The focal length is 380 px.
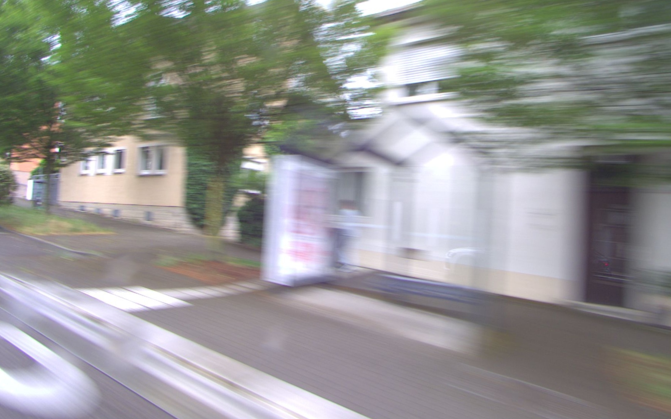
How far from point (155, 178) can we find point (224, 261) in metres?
8.84

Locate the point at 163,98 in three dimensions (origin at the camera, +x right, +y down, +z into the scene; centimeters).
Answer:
(-302, -187, 677)

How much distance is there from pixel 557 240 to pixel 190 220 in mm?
12122

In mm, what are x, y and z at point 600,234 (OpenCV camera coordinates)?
(5139, 464, 7133)

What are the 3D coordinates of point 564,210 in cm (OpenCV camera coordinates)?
(463, 2, 747)

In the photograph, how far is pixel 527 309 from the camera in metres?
6.94

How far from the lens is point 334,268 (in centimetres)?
732

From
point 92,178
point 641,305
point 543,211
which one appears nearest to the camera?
point 641,305

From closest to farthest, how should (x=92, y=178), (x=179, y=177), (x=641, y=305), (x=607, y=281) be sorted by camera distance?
1. (x=641, y=305)
2. (x=607, y=281)
3. (x=179, y=177)
4. (x=92, y=178)

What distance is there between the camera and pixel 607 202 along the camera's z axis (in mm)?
7114

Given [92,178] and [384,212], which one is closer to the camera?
[384,212]

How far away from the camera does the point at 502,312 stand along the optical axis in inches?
258

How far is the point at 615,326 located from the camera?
622 cm

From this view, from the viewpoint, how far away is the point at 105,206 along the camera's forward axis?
17390 mm

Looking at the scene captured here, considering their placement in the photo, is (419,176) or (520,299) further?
(419,176)

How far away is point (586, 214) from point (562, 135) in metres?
4.76

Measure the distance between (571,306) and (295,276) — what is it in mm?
5347

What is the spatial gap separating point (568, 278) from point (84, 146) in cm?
1371

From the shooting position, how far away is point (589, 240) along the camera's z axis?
7.24 m

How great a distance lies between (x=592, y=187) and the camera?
7.21 meters

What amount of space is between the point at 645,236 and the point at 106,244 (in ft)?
40.0

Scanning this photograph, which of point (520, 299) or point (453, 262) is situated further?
point (453, 262)

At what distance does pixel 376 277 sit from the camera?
348 inches
